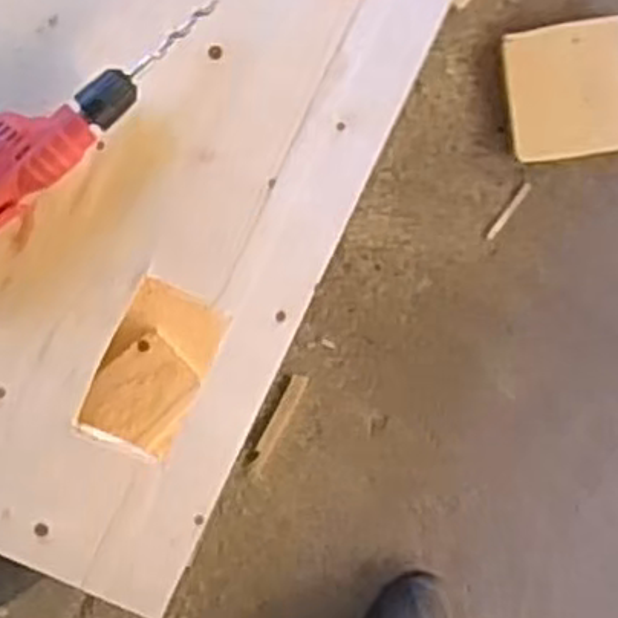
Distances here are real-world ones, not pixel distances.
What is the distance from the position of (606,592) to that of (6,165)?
2.906ft

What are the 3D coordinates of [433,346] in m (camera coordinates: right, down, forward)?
(0.146, 0.045, 1.188)

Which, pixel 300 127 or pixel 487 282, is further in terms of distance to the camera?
pixel 487 282

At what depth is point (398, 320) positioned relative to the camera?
1181 mm

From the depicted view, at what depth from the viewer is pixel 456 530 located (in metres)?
1.206

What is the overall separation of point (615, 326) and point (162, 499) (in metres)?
0.599

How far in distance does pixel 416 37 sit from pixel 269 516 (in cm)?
57.2

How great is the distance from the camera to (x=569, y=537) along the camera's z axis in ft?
4.040

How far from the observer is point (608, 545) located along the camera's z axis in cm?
124.3

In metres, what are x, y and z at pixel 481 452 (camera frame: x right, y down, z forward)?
(0.205, 0.172, 1.208)

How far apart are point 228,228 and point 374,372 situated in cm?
32.6

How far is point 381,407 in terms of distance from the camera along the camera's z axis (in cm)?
118.5

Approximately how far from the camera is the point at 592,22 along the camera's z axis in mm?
1182

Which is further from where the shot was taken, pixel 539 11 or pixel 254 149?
pixel 539 11

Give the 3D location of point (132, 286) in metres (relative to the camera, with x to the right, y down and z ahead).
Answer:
(-0.168, -0.021, 0.933)

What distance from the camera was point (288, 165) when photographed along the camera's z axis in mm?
937

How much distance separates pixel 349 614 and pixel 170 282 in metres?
0.501

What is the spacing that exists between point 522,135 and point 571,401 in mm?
323

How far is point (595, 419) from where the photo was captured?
1.225 meters

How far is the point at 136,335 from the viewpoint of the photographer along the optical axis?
1.005 metres

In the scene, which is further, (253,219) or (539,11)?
(539,11)
